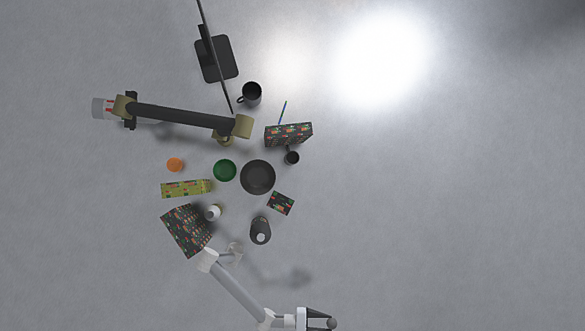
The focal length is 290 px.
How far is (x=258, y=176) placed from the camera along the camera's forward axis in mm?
1421

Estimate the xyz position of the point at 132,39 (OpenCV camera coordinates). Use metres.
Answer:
(-0.755, -0.595, 1.387)

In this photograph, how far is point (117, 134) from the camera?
4.451ft

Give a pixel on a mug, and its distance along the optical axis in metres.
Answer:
(251, 94), 1.438 metres

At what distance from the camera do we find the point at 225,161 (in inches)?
54.83

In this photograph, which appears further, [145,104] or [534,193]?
[534,193]

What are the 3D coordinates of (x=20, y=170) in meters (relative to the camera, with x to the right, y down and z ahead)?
(-1.205, 0.023, 1.299)

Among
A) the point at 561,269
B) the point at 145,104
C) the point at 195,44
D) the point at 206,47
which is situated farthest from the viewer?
the point at 561,269

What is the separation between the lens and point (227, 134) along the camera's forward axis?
1091mm

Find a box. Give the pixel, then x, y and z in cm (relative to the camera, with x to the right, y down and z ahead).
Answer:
(287,134), at (-2.1, -12.6, 117.9)

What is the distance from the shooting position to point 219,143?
1380mm

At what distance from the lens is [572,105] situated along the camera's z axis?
1.662 meters

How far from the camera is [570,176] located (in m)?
1.635

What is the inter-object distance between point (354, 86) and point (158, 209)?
1134mm

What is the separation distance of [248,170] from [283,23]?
30.03 inches

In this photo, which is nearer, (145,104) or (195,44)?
(145,104)

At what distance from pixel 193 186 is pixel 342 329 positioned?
39.27 inches

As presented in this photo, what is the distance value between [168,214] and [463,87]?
1589 mm

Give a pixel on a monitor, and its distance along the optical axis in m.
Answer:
(221, 53), 1.425 m

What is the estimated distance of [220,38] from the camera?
142.8 cm
